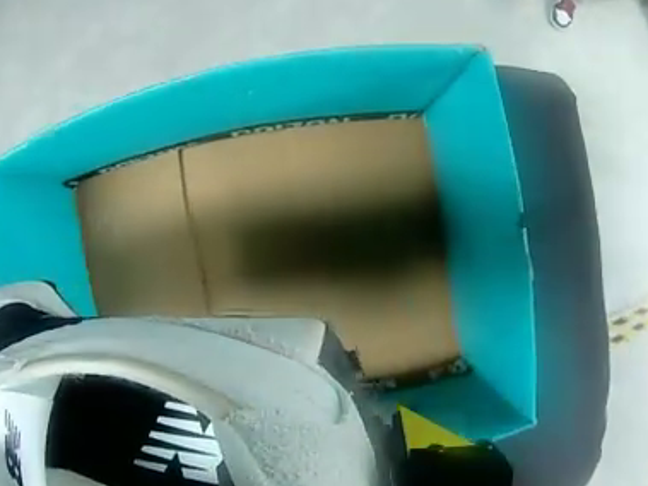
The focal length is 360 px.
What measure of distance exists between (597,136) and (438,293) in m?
1.346

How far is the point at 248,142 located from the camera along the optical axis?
0.348 meters

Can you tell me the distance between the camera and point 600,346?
0.376 m

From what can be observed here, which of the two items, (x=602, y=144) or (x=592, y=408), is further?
(x=602, y=144)

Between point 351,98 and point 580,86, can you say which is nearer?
point 351,98

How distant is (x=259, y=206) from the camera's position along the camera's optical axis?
13.89 inches

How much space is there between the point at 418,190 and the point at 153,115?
0.255 metres

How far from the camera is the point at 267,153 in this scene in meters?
0.350

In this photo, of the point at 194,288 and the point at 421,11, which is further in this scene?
the point at 421,11

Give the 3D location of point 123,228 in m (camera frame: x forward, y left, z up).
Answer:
(0.346, 0.215, 0.020)

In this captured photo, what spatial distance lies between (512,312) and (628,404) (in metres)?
1.858

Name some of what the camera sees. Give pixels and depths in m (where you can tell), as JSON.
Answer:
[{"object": "teal shoebox", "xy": [493, 240], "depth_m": 0.251}, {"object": "pale sneaker", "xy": [161, 435]}]

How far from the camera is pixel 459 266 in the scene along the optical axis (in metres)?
0.327

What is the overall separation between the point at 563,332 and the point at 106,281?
54.7cm

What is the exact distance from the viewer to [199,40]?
105.5 cm

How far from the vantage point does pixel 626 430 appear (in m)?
1.218

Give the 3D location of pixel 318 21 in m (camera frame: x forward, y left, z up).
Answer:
(1.069, 0.041, 0.757)

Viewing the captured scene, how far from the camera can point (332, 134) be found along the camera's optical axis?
34.9cm
